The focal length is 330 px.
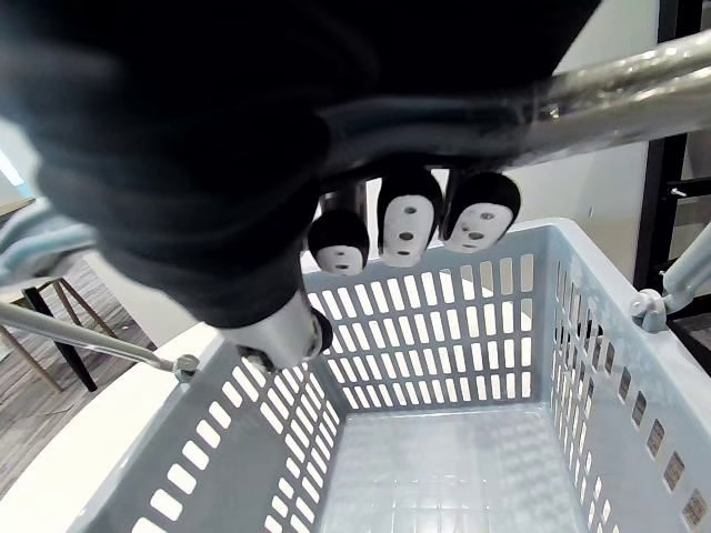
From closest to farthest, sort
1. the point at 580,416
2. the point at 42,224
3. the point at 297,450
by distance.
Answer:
1. the point at 42,224
2. the point at 580,416
3. the point at 297,450

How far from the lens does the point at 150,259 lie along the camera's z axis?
0.072 meters

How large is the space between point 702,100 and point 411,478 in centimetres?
33.6

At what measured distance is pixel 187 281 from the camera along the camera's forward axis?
78mm

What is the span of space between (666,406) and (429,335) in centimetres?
18.6

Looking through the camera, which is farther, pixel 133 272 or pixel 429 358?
pixel 429 358

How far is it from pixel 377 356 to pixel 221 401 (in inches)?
6.07

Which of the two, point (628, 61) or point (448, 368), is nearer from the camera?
point (628, 61)

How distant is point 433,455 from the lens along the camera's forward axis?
32.8 centimetres

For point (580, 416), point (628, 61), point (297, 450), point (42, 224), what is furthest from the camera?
point (297, 450)

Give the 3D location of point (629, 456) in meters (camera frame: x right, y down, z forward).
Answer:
(0.123, 0.077, 0.144)

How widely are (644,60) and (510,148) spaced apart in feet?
0.103

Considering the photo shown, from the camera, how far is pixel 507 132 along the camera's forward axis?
0.078 metres

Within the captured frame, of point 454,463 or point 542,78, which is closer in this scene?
point 542,78

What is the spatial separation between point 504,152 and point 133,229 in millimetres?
83

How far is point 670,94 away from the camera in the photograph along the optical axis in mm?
69

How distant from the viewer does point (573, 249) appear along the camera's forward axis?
0.652 ft

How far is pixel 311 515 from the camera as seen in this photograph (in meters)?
0.294

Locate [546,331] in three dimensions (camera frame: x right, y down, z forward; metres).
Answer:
(0.168, 0.044, 0.283)

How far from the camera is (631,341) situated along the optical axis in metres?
0.133

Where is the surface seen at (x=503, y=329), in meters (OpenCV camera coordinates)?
(0.137, 0.044, 0.294)

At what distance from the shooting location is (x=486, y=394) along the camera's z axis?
1.103 feet

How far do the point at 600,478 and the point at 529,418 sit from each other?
0.130 metres
